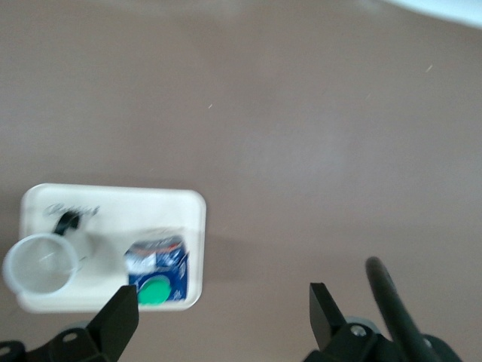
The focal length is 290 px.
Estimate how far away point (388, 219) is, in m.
0.61
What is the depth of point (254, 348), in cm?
57.9
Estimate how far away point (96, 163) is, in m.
0.52
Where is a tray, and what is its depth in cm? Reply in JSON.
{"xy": [112, 200], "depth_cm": 51.8}
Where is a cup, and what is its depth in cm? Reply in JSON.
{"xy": [41, 263], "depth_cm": 46.3}
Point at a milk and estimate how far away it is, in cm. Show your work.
Position in the image: (157, 271)
Edge pixels: (128, 276), (187, 266)
Span in the image = sqrt((187 - 128)^2 + (276 - 266)^2) = 60 px
Physical span: about 7.0 cm
Depth = focal length * physical span / span in the image = 290 * 7.0 / 60 = 33.8 cm
